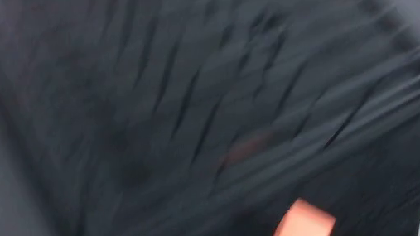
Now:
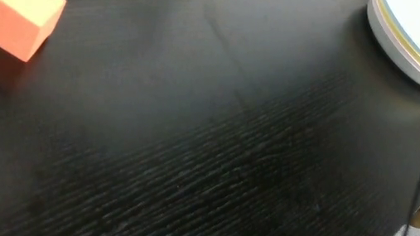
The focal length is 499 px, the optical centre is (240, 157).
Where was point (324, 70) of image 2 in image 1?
out of view
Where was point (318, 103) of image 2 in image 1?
out of view
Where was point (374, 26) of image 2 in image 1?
out of view
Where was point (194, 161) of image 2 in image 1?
out of view
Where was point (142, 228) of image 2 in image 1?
out of view
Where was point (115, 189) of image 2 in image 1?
out of view
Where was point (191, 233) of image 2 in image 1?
out of view
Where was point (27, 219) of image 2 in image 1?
out of view
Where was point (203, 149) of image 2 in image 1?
out of view
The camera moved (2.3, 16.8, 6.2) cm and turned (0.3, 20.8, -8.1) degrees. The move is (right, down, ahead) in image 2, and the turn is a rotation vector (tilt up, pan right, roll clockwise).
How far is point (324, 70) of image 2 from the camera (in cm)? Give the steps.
Same point in image 1: out of view, so can't triangulate
Depth by eye ≈ 56.8 cm
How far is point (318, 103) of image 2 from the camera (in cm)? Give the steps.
Same point in image 1: out of view, so can't triangulate
Depth by eye ≈ 52.1 cm
